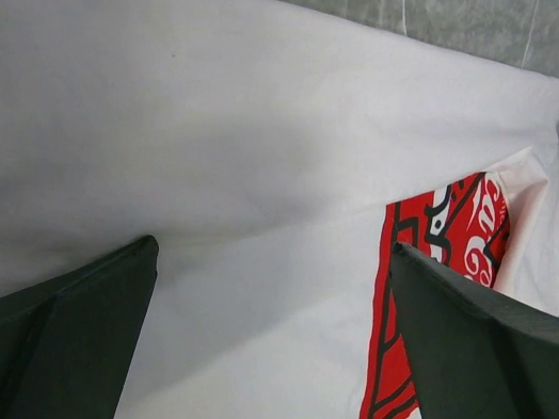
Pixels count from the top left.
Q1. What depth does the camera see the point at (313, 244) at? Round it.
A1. Approx. 8 inches.

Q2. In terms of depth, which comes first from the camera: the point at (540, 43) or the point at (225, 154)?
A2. The point at (225, 154).

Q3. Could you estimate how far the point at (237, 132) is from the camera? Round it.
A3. Approx. 7 inches.

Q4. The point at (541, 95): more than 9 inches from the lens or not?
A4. Yep.

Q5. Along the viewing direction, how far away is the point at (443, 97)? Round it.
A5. Approx. 10 inches.

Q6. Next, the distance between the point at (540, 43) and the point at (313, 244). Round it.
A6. Approx. 12 inches.

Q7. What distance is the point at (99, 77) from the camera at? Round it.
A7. Approx. 5 inches.

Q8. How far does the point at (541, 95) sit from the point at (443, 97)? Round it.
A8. Approx. 7 inches.

